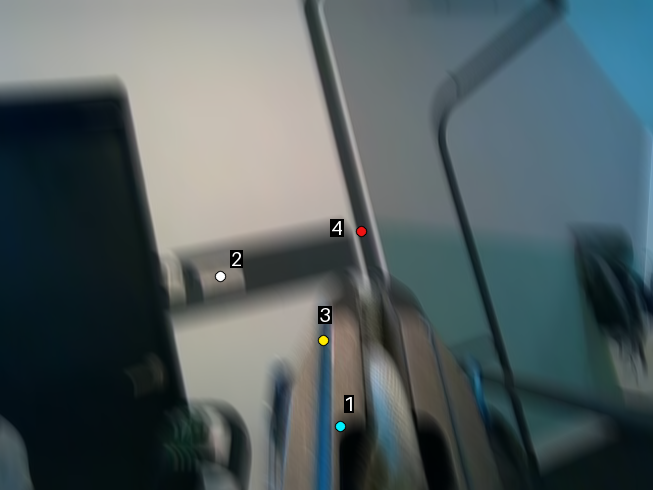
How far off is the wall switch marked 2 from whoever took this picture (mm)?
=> 1471
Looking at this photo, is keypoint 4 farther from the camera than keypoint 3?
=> Yes.
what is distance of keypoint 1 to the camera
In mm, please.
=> 66
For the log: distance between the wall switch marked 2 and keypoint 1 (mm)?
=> 1460
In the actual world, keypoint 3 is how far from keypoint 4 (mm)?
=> 1563
